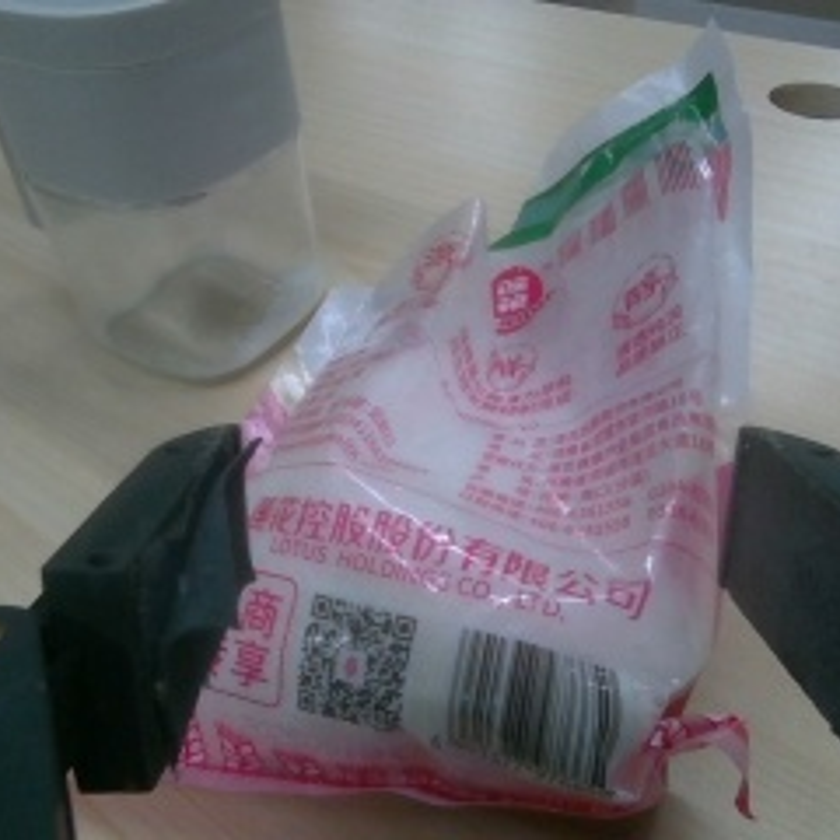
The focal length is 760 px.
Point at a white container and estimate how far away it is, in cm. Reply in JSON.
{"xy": [134, 89], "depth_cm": 18.3}
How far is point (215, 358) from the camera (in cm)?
24.4
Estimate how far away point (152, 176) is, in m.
0.198
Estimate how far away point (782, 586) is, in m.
0.089
